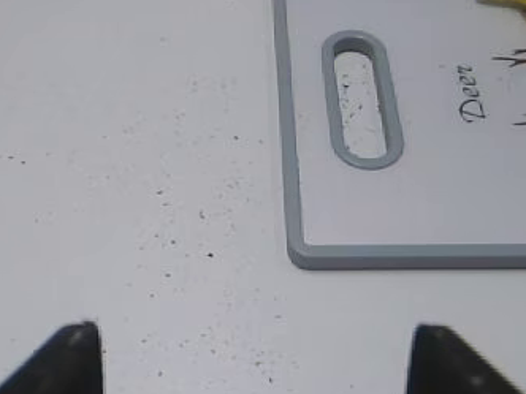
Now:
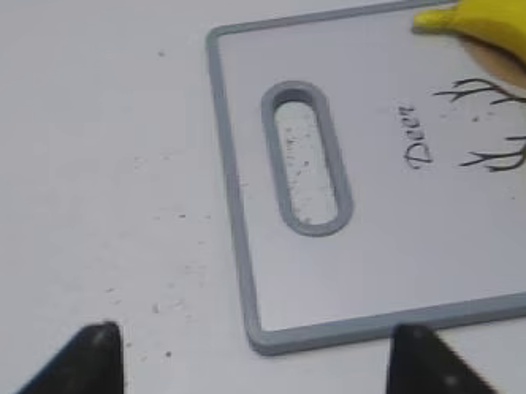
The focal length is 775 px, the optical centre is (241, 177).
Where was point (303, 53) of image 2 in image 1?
[368, 8]
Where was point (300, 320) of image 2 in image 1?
[342, 241]
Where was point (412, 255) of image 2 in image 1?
[459, 197]
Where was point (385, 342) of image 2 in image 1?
[424, 273]
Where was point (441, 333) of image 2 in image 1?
[480, 271]
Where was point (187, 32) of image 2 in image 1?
out of view
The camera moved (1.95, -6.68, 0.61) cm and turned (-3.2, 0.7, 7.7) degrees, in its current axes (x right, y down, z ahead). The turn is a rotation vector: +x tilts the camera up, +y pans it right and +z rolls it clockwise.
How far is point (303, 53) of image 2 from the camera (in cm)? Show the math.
Match in image 1: (368, 8)
Lens distortion: small
Without the rotation = (368, 8) rotated by (3.2, -0.7, -7.7) degrees = (333, -53)
Shift in y = -53 − 53 = -106 px
Pixels from centre = -53 − 177 = -230 px
Depth = (focal length × move down − pixels from centre × move ahead) ÷ shift = (775 × (-6.68) − (-230) × 0.61) ÷ (-106) = (-5177 − (-140.3)) ÷ (-106) = -5036.7 ÷ (-106) = 47.5 cm
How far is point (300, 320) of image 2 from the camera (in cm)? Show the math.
Match in image 1: (342, 241)
Lens distortion: small
Without the rotation = (342, 241) rotated by (3.2, -0.7, -7.7) degrees = (337, 184)
Shift in y = 184 − 320 = -136 px
Pixels from centre = 184 − 177 = 7 px
Depth = (focal length × move down − pixels from centre × move ahead) ÷ shift = (775 × (-6.68) − 7 × 0.61) ÷ (-136) = (-5177 − 4.27) ÷ (-136) = -5181.27 ÷ (-136) = 38.1 cm
